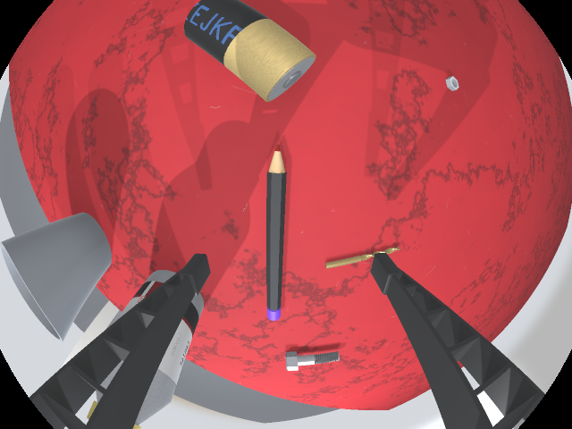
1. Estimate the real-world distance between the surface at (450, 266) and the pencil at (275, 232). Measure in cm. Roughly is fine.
18
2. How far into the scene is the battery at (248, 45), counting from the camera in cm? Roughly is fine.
6
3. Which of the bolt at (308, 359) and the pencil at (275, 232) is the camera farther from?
bolt
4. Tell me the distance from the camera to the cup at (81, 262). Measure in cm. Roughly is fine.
8
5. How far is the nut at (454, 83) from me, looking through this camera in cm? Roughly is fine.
8
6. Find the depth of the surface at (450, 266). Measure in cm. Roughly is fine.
14
